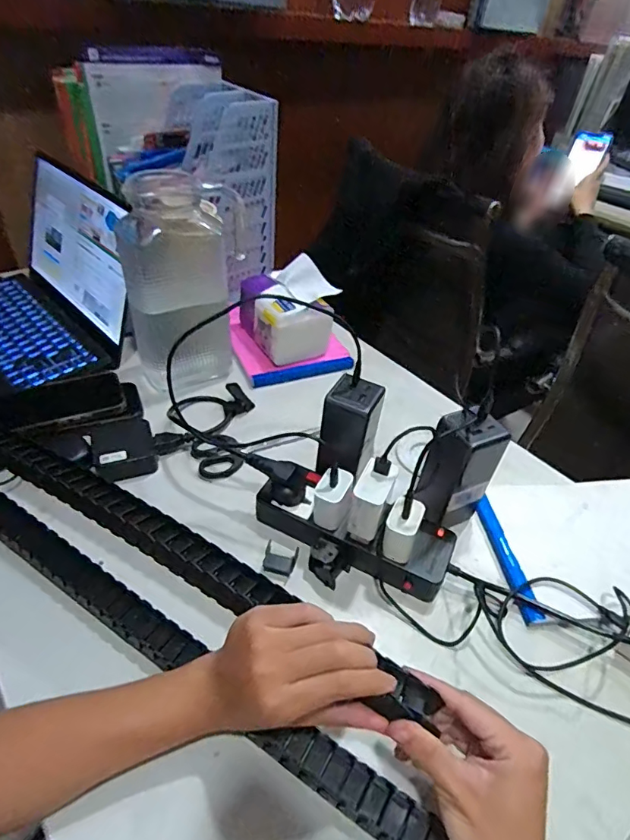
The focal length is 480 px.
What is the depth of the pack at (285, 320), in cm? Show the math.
Opposite edges: (298, 255), (298, 363)
Actual size: about 15.7 cm
Size in the image = 363 - 255 = 108 px
Distance = focal length * actual size / size in the image = 480 * 15.7 / 108 = 69.8 cm
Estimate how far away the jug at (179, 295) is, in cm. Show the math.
Opposite edges: (179, 170), (179, 392)
Actual size: about 28.8 cm
Size in the image = 392 - 170 = 222 px
Distance = focal length * actual size / size in the image = 480 * 28.8 / 222 = 62.3 cm
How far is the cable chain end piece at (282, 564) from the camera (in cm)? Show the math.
Opposite edges: (284, 545), (275, 578)
Actual size: about 3.3 cm
Size in the image = sqrt((284 - 275)^2 + (578 - 545)^2) = 34 px
Distance = focal length * actual size / size in the image = 480 * 3.3 / 34 = 46.6 cm
